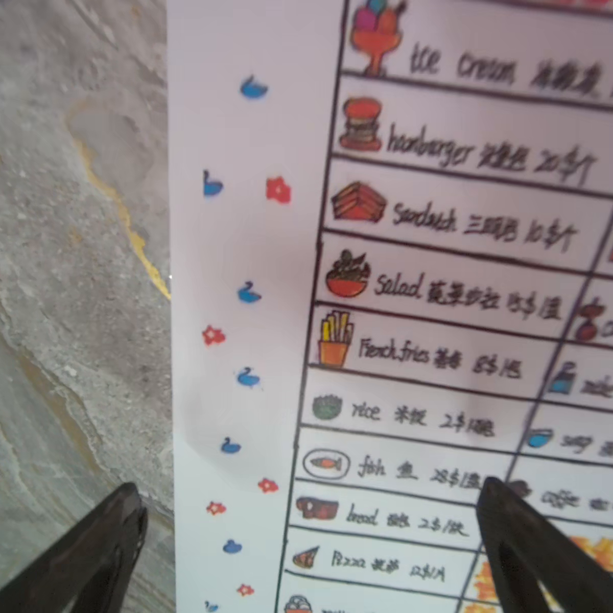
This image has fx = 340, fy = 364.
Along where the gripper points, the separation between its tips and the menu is 2.4cm.
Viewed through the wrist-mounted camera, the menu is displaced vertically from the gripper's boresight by 7.1cm up.
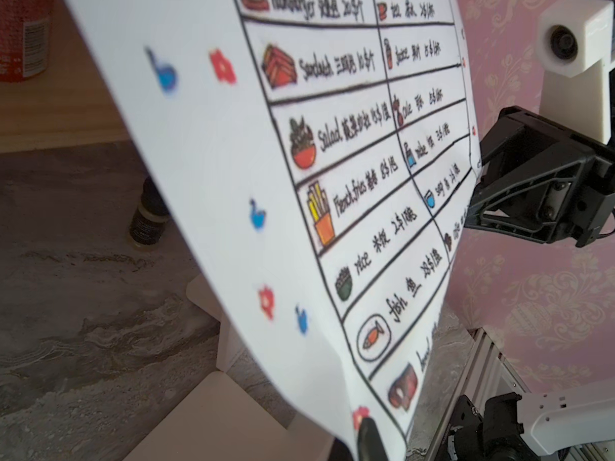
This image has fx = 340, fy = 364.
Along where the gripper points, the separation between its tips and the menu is 3.1cm.
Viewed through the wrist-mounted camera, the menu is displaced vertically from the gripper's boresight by 8.8cm up.
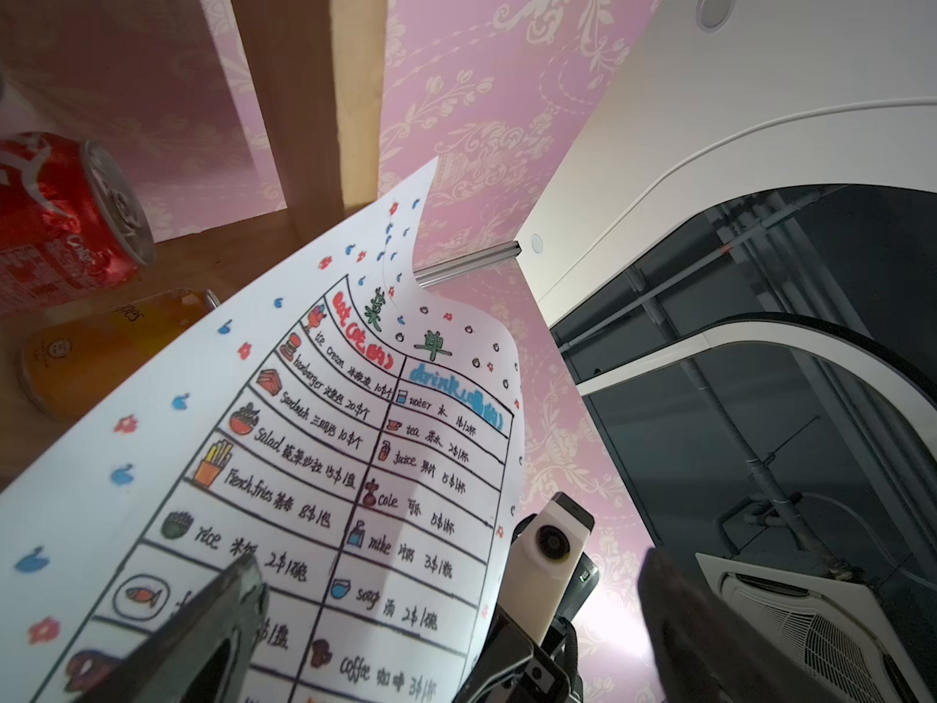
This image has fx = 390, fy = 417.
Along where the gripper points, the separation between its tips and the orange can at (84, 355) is 16.3cm.
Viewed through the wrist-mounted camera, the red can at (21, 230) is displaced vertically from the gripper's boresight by 5.7cm up.
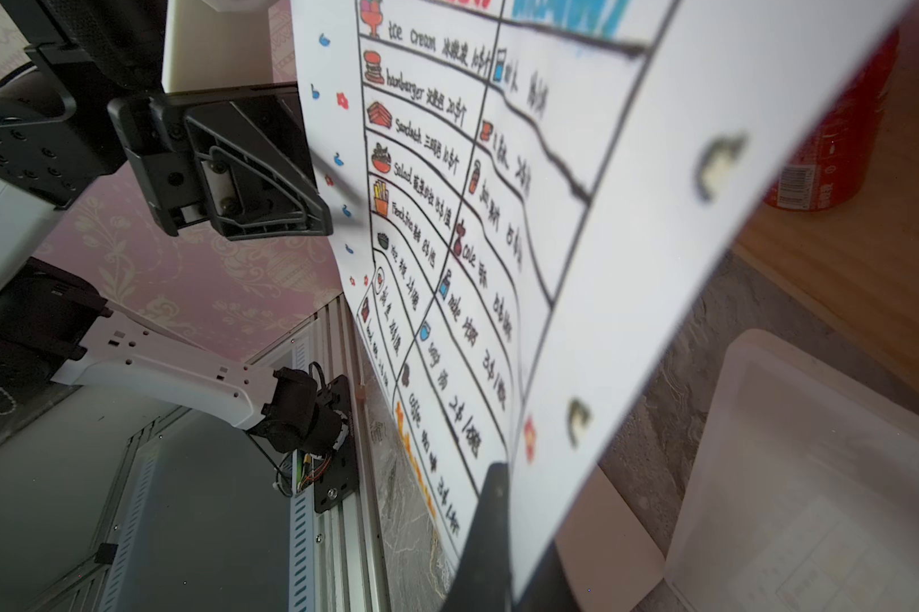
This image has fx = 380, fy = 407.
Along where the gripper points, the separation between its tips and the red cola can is 17.8cm.
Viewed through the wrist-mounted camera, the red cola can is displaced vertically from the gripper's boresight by 2.7cm up.
